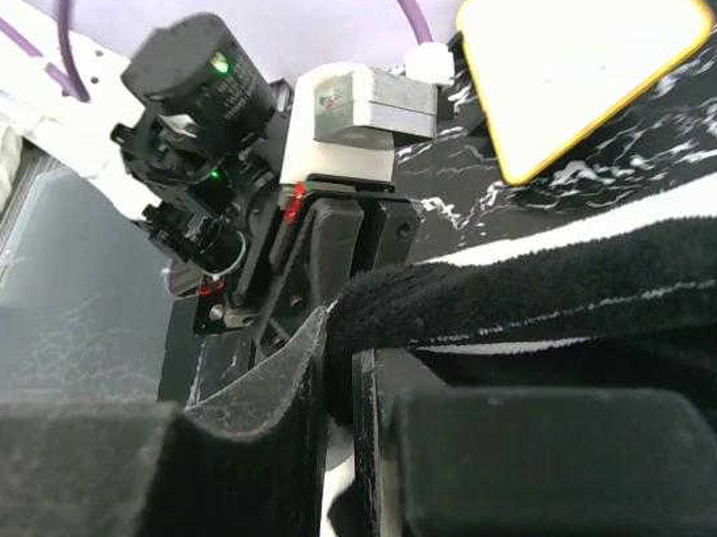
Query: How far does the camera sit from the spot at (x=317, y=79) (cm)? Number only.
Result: 21.7
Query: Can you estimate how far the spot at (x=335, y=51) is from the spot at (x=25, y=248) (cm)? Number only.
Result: 60.9
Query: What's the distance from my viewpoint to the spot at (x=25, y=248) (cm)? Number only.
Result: 87.4
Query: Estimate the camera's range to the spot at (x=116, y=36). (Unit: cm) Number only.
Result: 73.3
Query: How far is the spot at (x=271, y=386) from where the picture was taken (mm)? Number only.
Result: 87
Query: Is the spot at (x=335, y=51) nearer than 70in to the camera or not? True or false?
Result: True
